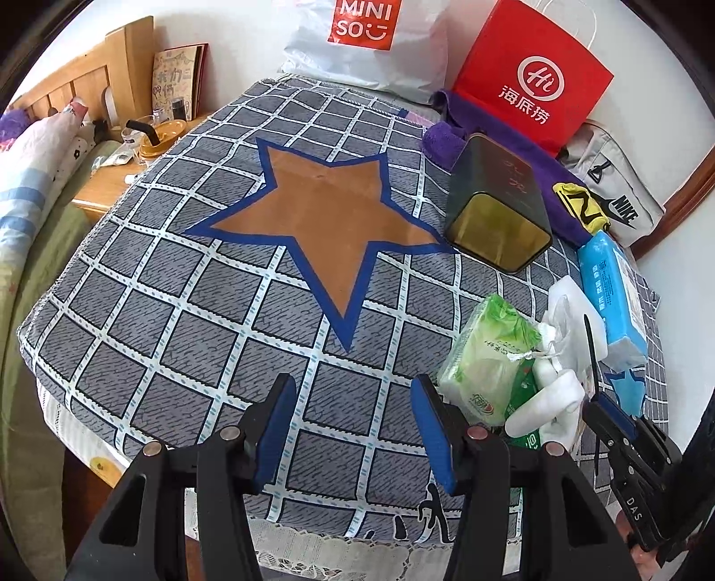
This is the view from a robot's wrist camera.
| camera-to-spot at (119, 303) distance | 125mm |
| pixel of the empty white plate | can't see any empty white plate |
